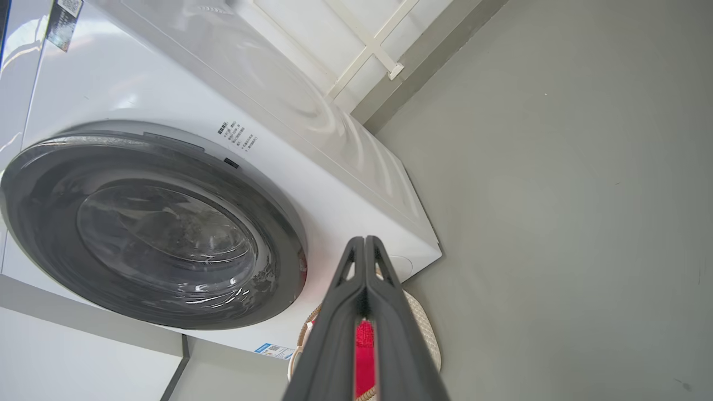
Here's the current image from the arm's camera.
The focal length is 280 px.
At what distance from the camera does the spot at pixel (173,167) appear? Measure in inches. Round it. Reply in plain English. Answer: The range from the camera to the spot at pixel (173,167) is 14 in.
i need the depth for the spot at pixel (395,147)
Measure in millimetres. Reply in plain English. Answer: The spot at pixel (395,147) lies at roughly 1031 mm from the camera.
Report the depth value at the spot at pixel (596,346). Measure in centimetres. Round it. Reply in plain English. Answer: The spot at pixel (596,346) is at a depth of 35 cm.
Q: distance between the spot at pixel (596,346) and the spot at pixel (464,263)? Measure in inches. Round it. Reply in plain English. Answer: The 3D distance between the spot at pixel (596,346) and the spot at pixel (464,263) comes to 10 in.
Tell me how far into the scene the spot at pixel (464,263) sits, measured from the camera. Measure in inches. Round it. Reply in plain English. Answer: The depth of the spot at pixel (464,263) is 23 in.
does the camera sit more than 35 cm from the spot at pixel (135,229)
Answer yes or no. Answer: Yes
